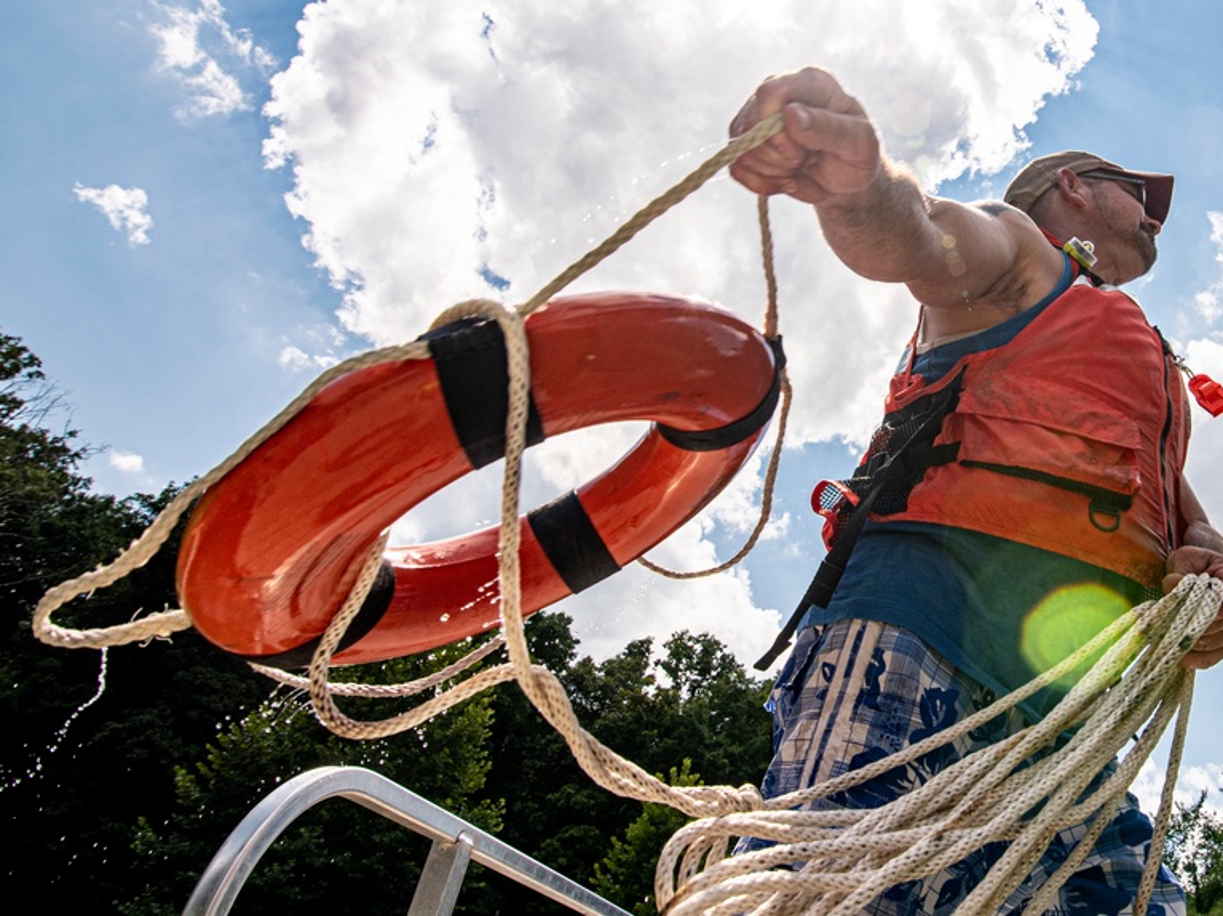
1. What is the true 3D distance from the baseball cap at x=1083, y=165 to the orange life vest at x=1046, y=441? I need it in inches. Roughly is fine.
Roughly 27 inches.
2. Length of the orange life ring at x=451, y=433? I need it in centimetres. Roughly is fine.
around 59 centimetres
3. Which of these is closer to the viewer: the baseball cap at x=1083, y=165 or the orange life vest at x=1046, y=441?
The closer one is the orange life vest.
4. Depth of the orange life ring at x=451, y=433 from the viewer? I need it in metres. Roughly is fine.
Looks like 1.01 metres.
